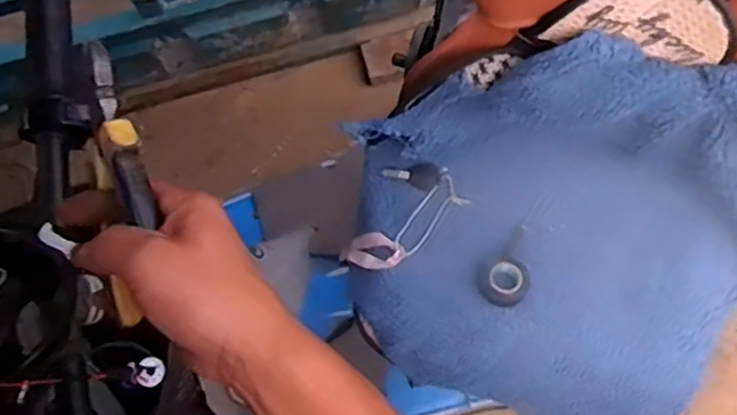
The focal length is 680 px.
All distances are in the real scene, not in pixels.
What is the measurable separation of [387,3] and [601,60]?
809 mm

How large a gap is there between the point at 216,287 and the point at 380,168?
53.9 centimetres

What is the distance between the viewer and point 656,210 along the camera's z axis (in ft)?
2.624

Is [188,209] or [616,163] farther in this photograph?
[616,163]

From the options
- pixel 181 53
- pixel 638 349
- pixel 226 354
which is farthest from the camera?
pixel 181 53

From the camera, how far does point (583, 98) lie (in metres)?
0.681

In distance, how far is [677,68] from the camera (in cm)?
65.1

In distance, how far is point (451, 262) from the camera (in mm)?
826

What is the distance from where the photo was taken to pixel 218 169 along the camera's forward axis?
1.471 metres

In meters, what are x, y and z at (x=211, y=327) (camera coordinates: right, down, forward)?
(-0.073, 0.056, 0.318)

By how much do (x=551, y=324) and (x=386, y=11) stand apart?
0.828m

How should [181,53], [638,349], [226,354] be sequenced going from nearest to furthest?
1. [226,354]
2. [638,349]
3. [181,53]

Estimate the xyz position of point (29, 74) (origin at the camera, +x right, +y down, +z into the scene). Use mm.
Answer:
(-659, -258, 1320)

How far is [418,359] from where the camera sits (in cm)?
82.0

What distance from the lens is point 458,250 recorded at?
2.712 ft

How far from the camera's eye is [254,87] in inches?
58.75

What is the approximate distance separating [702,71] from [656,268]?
0.258 meters

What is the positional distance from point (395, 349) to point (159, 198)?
0.526 metres

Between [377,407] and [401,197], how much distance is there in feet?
1.712

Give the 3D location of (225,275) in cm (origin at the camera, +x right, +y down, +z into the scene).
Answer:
(-6.7, 3.2, 31.7)

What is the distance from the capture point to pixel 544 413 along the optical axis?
2.704 feet

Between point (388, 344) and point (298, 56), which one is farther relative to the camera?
point (298, 56)

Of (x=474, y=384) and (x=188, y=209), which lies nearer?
(x=188, y=209)
